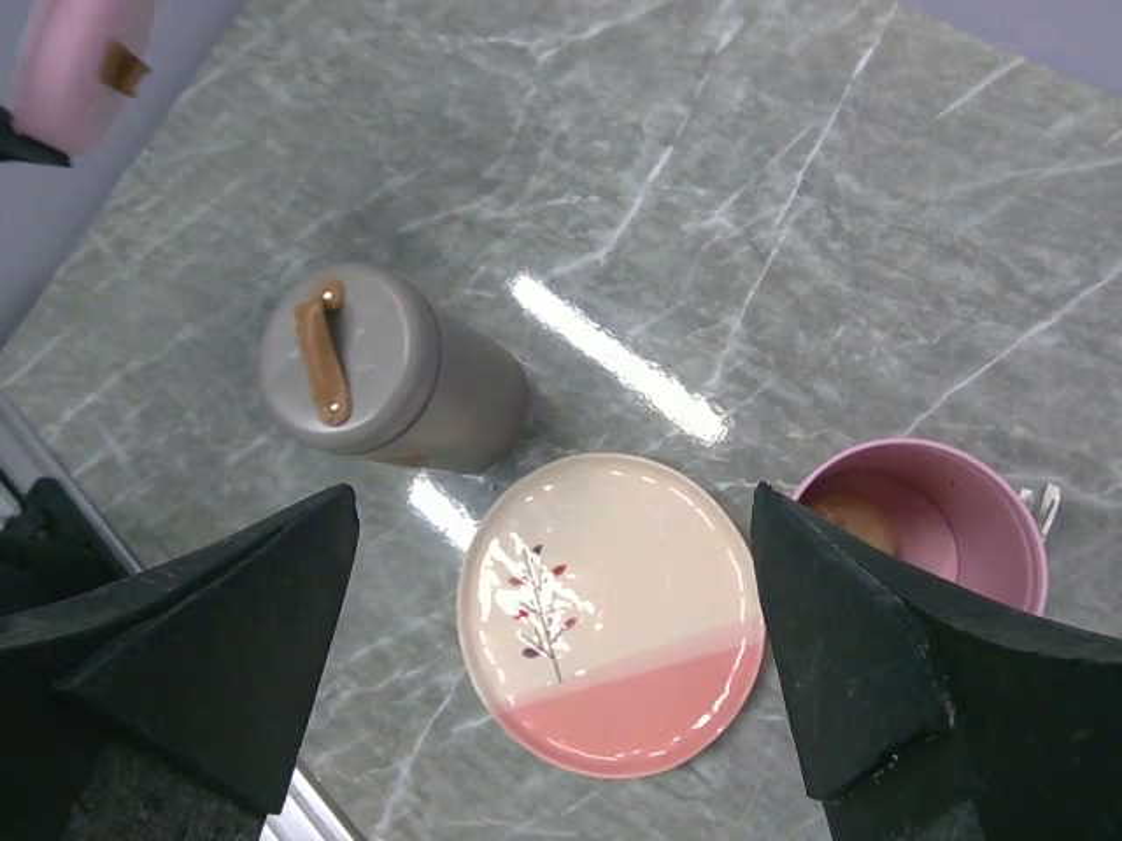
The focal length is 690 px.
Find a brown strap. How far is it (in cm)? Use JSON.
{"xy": [321, 360], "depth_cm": 36.1}
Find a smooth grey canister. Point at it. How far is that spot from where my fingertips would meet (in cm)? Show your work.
Where the fingertips would meet: at (549, 502), depth ≈ 14.9 cm
Smooth grey canister: at (372, 375), depth ≈ 36.2 cm
Forward = object depth - fingertip depth = 36.2 - 14.9 = 21.3 cm
Right of the fingertips ≈ -10.1 cm
Down from the fingertips ≈ -4.0 cm
Total distance = sqrt(forward^2 + right^2 + down^2) = sqrt(21.3^2 + (-10.1)^2 + (-4.0)^2) = 23.9 cm
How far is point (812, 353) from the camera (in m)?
0.457
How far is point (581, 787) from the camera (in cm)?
45.5
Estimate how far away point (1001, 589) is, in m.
0.315
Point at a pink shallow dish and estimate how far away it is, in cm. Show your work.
Location: (614, 621)
Opposite edges: (579, 456), (638, 774)
Size in pixels = sqrt((638 - 579)^2 + (774 - 456)^2) = 323 px
Physical size ≈ 20.8 cm
Depth = focal length * physical size / size in pixels = 690 * 20.8 / 323 = 44.4 cm
